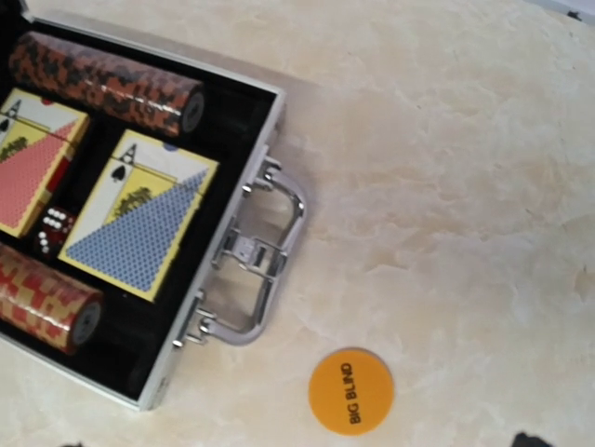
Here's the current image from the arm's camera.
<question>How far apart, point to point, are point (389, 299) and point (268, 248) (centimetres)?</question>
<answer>It's about 8.0 cm.</answer>
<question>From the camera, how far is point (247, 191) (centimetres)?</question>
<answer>27.1 cm from the camera.</answer>
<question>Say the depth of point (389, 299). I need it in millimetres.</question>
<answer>Maybe 283 mm.</answer>
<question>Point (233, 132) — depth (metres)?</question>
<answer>The camera is 0.293 m from point (233, 132).</answer>
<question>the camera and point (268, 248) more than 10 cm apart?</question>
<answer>yep</answer>
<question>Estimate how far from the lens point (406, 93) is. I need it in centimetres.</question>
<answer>About 33.0 cm.</answer>
